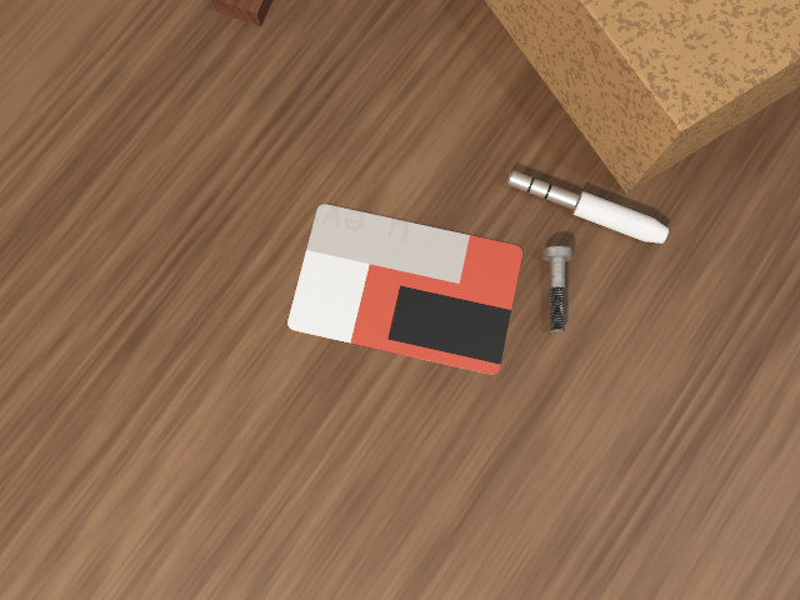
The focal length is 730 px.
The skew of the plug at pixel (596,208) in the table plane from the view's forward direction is 69°.
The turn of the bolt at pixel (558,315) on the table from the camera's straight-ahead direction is 1°.
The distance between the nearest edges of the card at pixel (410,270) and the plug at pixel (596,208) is 0.021 metres.
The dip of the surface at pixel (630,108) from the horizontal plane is 90°.
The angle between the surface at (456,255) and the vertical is 90°.
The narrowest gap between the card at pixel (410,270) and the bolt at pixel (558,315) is 0.008 metres.
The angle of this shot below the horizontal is 78°.
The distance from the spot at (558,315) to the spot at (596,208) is 0.047 metres.
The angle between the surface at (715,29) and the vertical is 90°.
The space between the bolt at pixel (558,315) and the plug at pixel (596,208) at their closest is 0.015 metres.
